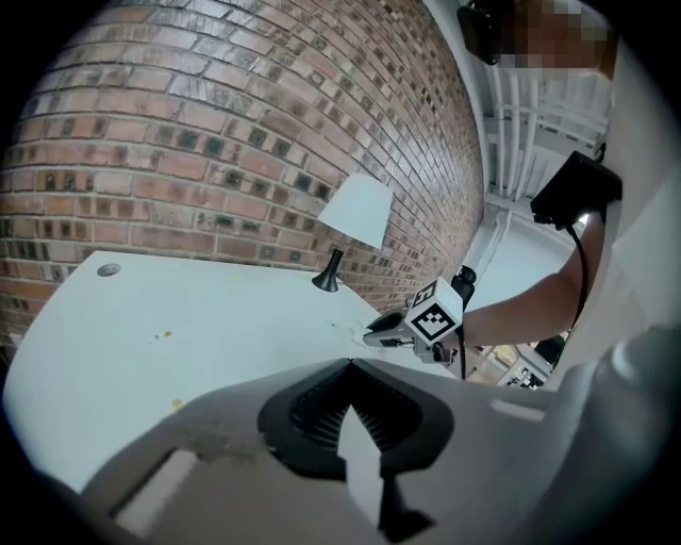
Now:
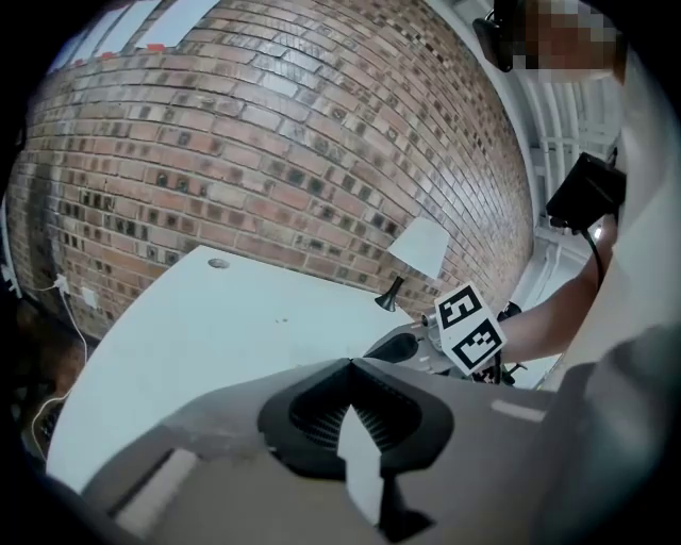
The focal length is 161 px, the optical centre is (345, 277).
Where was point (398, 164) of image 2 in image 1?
[325, 113]
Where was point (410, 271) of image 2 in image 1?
[352, 243]
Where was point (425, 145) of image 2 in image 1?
[360, 92]
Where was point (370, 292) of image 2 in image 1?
[308, 271]
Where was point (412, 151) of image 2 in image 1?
[344, 99]
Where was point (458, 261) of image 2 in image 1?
[407, 227]
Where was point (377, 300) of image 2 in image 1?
[314, 281]
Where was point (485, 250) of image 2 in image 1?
[436, 215]
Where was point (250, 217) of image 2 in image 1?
[140, 203]
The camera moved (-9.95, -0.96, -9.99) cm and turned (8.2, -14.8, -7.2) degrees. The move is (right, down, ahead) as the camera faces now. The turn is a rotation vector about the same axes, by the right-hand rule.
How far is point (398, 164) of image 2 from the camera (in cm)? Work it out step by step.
Same point in image 1: (325, 113)
Lens distortion: too large to triangulate
Depth by eye ≈ 51.8 cm
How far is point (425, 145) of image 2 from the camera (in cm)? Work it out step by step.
Same point in image 1: (360, 92)
Lens distortion: too large to triangulate
Depth by eye ≈ 51.1 cm
